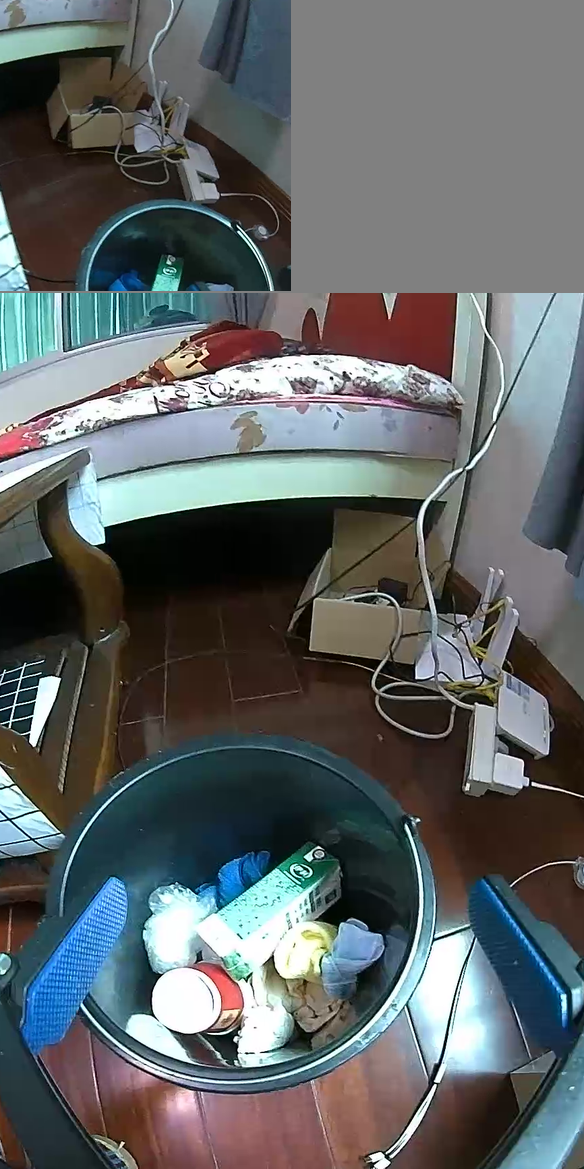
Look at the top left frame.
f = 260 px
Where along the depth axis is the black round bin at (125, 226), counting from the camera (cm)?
~30.8 centimeters
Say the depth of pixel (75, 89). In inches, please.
~36.1 inches
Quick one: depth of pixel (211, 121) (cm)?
~87.1 centimeters
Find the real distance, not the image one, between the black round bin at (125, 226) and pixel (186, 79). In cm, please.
~69.3 centimeters
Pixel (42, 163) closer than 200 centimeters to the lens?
yes
